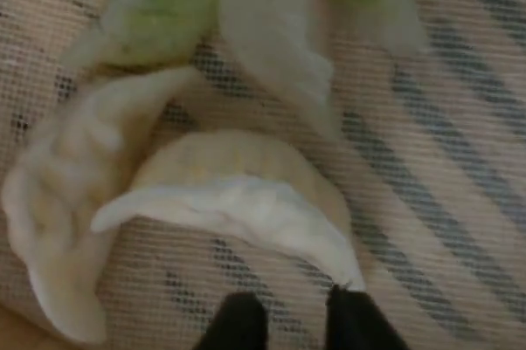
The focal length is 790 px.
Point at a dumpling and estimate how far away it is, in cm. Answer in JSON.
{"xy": [76, 163], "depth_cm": 14.8}
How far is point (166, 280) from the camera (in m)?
0.167
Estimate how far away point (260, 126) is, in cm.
16.3
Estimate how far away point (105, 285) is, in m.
0.166
